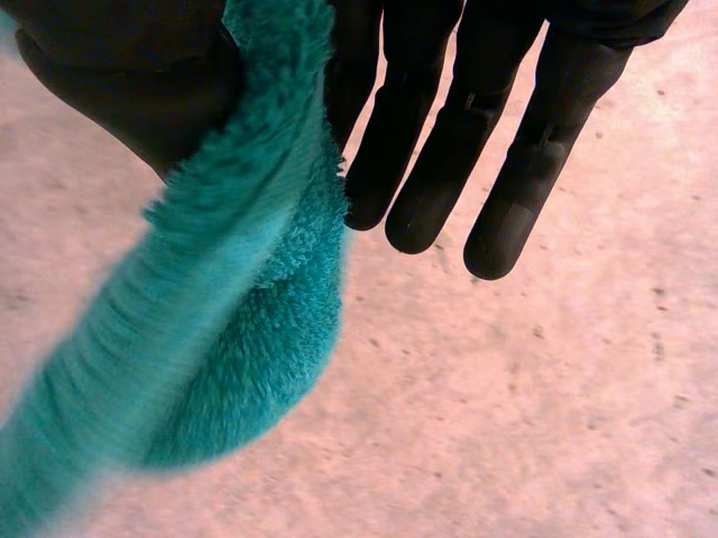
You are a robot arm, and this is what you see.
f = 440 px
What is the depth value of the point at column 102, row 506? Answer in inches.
19.4 in
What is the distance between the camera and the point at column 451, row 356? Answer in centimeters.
55.6 cm
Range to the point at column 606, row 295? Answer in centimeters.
59.1 cm
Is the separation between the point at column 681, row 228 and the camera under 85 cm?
yes
